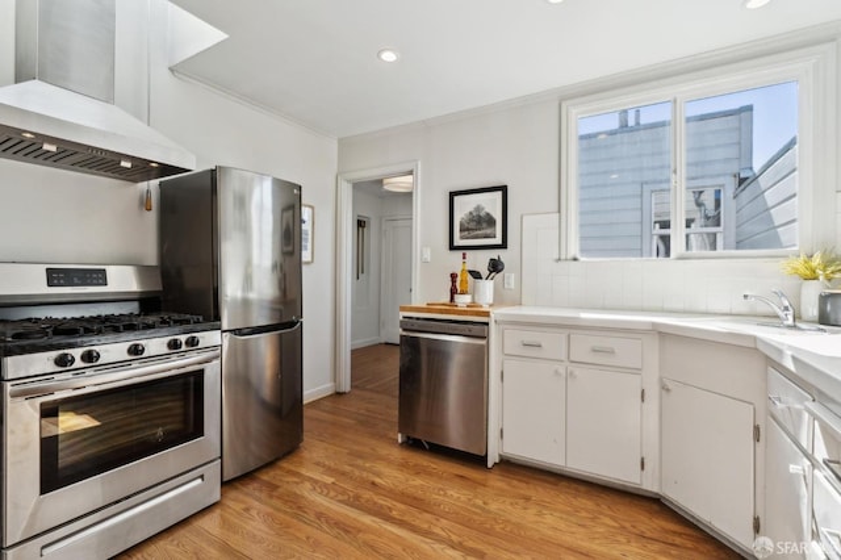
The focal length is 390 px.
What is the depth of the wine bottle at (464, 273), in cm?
292.6
